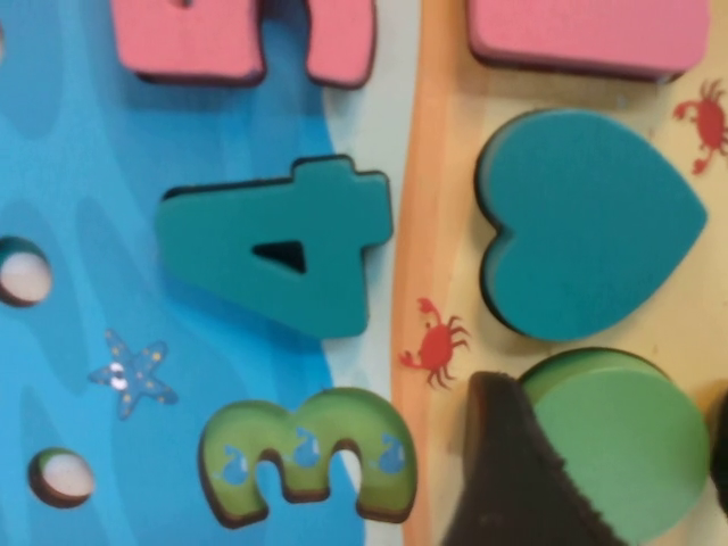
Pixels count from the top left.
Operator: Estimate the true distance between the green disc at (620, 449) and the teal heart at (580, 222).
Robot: About 40 mm apart.
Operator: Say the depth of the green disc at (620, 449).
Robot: 118 mm, roughly.
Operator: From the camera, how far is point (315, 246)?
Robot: I'd say 114 mm.
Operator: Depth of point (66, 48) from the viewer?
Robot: Looks like 116 mm.
